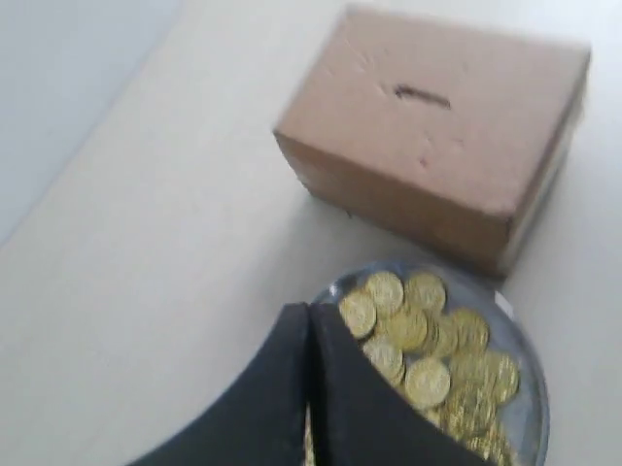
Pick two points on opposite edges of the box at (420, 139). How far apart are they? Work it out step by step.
Real size ≈ 16.9 cm
Endpoints: (383, 227), (469, 28)
Apparent size = √((469 - 383)² + (227 - 28)²) = 217 px
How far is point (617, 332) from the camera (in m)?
0.34
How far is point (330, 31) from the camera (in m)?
0.58
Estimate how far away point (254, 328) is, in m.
0.43
